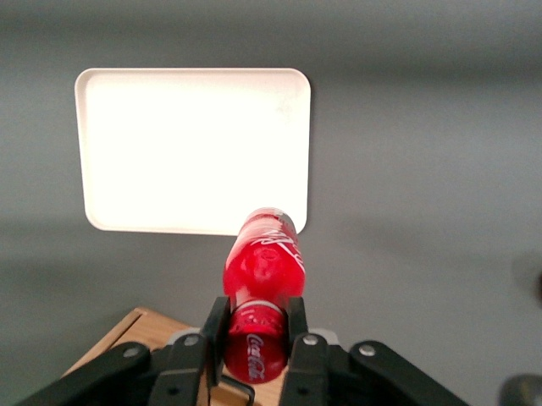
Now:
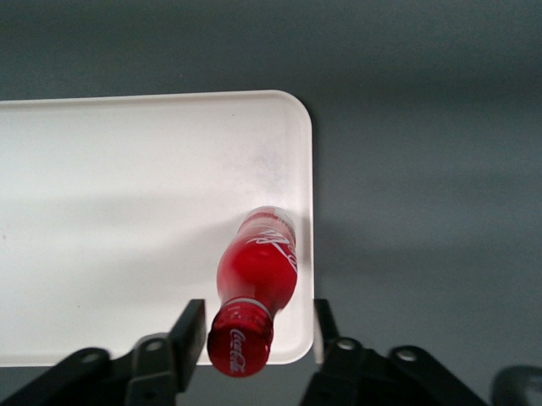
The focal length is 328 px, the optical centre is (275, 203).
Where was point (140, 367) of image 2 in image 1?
on the gripper
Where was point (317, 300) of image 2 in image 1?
on the gripper
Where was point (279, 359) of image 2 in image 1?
hidden
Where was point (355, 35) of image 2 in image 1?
[339, 39]
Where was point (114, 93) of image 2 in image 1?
[198, 66]
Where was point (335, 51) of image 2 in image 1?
[327, 47]
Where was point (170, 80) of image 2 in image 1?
[231, 60]
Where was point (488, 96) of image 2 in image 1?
[416, 78]
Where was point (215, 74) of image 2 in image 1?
[257, 58]
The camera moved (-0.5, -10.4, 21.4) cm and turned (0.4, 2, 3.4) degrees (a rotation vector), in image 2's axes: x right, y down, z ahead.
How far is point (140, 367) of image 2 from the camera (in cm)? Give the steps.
Same point in image 1: it moves with the camera, so can't triangulate
Depth: about 9.4 cm
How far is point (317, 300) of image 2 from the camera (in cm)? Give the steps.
Same point in image 1: it moves with the camera, so can't triangulate
Depth: about 14.4 cm
